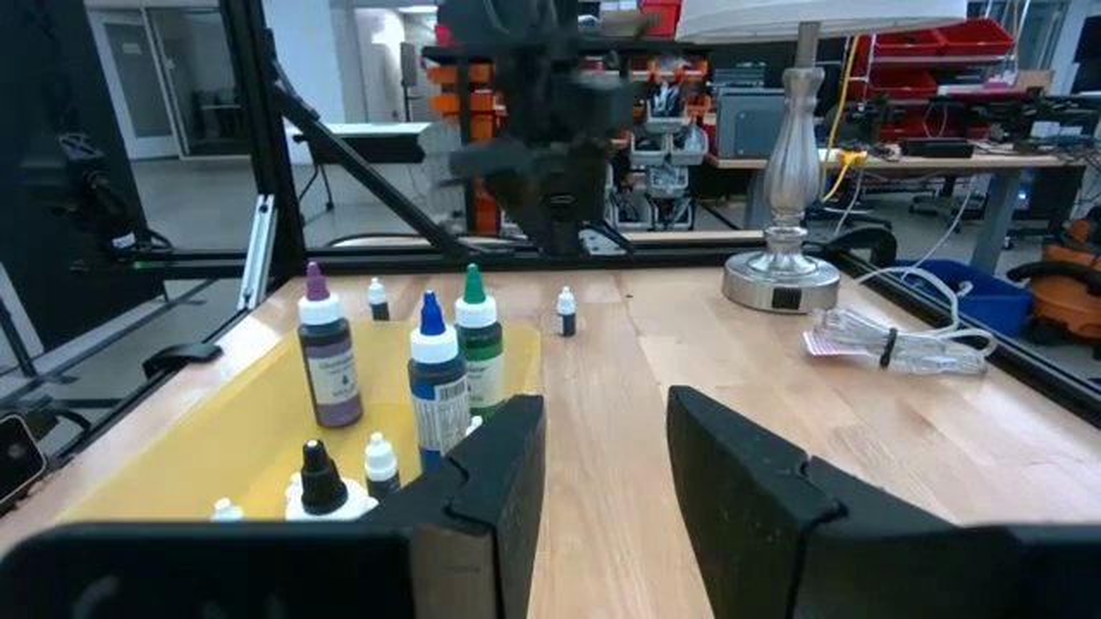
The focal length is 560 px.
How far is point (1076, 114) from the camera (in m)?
2.932
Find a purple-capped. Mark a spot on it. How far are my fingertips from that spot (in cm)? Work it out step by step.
Where the fingertips would meet: at (607, 406), depth ≈ 10.9 cm
Purple-capped: at (329, 360), depth ≈ 38.0 cm
Ahead = object depth − fingertip depth = 38.0 − 10.9 = 27.1 cm
Right of the fingertips ≈ -16.5 cm
Down from the fingertips ≈ 1.5 cm
Straight-line distance = √(ahead² + right² + down²) = √(27.1² + (-16.5)² + 1.5²) = 31.8 cm
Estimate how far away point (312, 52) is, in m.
4.461
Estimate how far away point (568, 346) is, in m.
0.529
